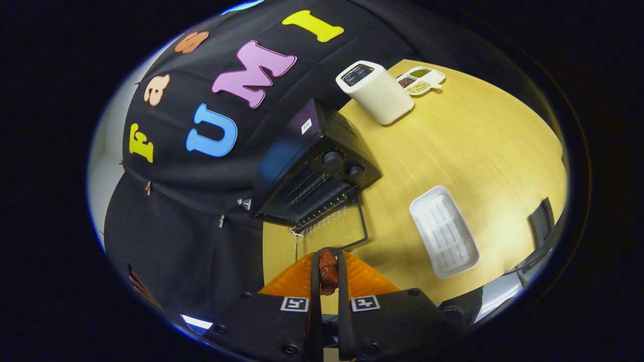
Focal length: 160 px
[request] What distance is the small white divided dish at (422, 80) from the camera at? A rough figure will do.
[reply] 33 centimeters.
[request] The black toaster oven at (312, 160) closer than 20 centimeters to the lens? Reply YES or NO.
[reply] NO.
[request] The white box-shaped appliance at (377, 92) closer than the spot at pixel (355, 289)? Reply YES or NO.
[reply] NO.
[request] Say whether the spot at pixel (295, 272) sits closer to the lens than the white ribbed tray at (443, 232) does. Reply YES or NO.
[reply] YES.
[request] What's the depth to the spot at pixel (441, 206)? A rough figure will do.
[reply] 23 centimeters.
